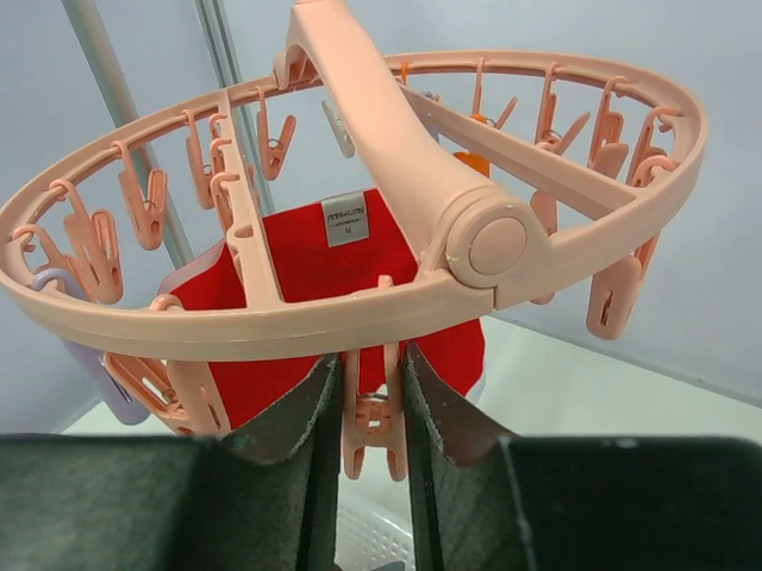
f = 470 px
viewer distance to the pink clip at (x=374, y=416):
6 inches
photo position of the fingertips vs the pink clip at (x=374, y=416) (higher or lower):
higher
